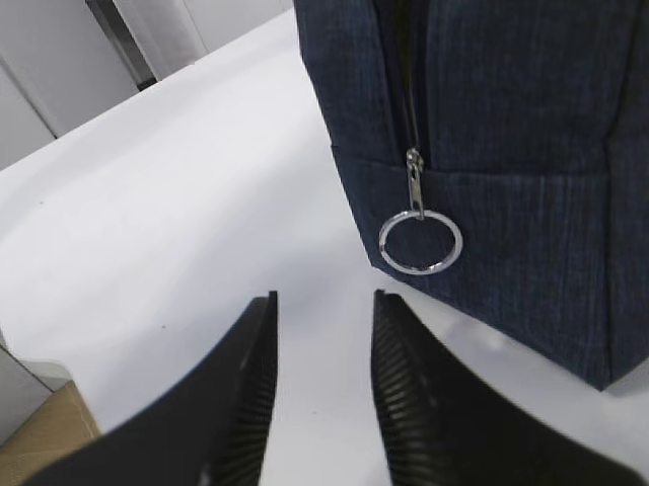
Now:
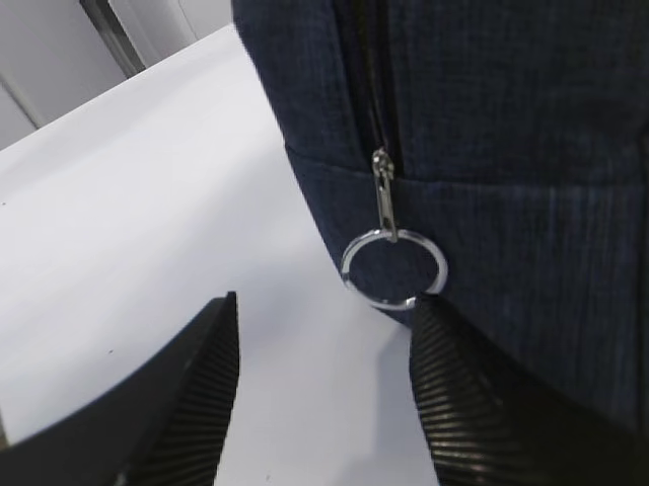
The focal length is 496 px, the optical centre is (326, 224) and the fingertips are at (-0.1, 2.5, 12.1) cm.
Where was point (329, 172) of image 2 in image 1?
[369, 167]
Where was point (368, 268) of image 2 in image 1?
[400, 241]
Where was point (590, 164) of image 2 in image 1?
[569, 159]
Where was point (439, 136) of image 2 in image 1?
[459, 138]
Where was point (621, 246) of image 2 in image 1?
[591, 219]
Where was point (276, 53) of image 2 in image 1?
[333, 77]
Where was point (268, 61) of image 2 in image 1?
[326, 82]
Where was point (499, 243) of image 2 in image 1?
[502, 220]
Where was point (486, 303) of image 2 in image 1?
[491, 266]
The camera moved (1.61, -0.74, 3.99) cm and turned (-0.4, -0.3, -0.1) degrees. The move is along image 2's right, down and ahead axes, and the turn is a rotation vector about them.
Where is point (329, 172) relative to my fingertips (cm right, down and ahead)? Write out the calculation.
In image 1: (369, 167)
Lens distortion: small
With the camera's turn undone = (369, 167) rotated by (0.4, 0.3, 0.1) degrees = (372, 164)
Disparity in x = 372 - 329 = 43 px
Pixels from centre = 372 - 326 = 46 px
Depth = (focal length · move right - pixels from centre · move ahead) / disparity = (496 · 1.61 - 46 · 3.99) / 43 = (798.56 - 183.54) / 43 = 615.02 / 43 = 14.3 cm
Right of the camera = (x - centre x) · depth / focal length = (329 - 326) · 14.3 / 496 = 0.1 cm
Down from the camera = (y - centre y) · depth / focal length = (172 - 224) · 14.3 / 496 = -1.5 cm
Offset = (right, down, depth) - fingertips = (0.1, -1.5, 14.3) - (-0.1, 2.5, 12.1) = (0.2, -4.0, 2.2) cm
Between the fingers? no
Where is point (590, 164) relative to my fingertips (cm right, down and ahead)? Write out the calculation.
In image 1: (569, 159)
Lens distortion: small
With the camera's turn undone = (569, 159) rotated by (0.4, 0.3, 0.1) degrees = (573, 156)
Disparity in x = 573 - 590 = -17 px
Pixels from centre = 573 - 326 = 247 px
Depth = (focal length · move right - pixels from centre · move ahead) / disparity = (496 · 1.61 - 247 · 3.99) / (-17) = (798.56 - 985.53) / (-17) = -186.97 / (-17) = 11.0 cm
Right of the camera = (x - centre x) · depth / focal length = (590 - 326) · 11.0 / 496 = 5.9 cm
Down from the camera = (y - centre y) · depth / focal length = (164 - 224) · 11.0 / 496 = -1.3 cm
Offset = (right, down, depth) - fingertips = (5.9, -1.3, 11.0) - (-0.1, 2.5, 12.1) = (6.0, -3.8, -1.1) cm
Between the fingers? no
